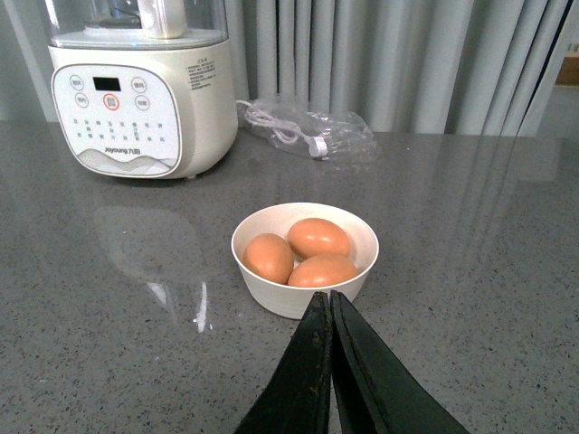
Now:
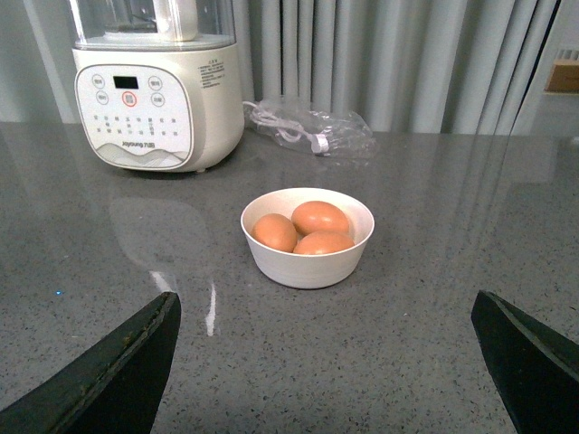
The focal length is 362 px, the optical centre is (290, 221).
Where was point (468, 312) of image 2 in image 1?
[482, 348]
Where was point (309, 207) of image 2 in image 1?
[307, 225]
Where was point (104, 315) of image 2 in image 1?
[78, 352]
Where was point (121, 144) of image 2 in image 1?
[104, 150]
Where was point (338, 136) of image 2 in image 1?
[338, 140]
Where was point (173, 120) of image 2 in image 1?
[159, 125]
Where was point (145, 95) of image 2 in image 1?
[128, 97]
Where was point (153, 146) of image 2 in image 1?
[138, 153]
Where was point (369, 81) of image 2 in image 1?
[370, 79]
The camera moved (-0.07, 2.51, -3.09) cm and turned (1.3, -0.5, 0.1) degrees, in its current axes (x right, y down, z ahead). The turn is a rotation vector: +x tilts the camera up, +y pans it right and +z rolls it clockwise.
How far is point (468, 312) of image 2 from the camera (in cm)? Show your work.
Same point in image 1: (482, 348)
Lens distortion: small
With the camera's turn undone = (482, 348) rotated by (-1.3, 0.5, -0.1) degrees = (488, 358)
Disparity in y = 358 - 312 = 46 px
Pixels from centre = 358 - 221 = 137 px
Depth = (focal length * move down - pixels from centre * move ahead) / disparity = (362 * 2.51 - 137 * (-3.09)) / 46 = (908.62 - (-423.33)) / 46 = 1331.95 / 46 = 29.0 cm
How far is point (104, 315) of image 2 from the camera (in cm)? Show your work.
Same point in image 1: (78, 352)
Lens distortion: small
With the camera's turn undone = (78, 352) rotated by (-1.3, 0.5, -0.1) degrees = (81, 361)
Disparity in y = 361 - 315 = 46 px
Pixels from centre = 361 - 221 = 140 px
Depth = (focal length * move down - pixels from centre * move ahead) / disparity = (362 * 2.51 - 140 * (-3.09)) / 46 = (908.62 - (-432.6)) / 46 = 1341.22 / 46 = 29.2 cm
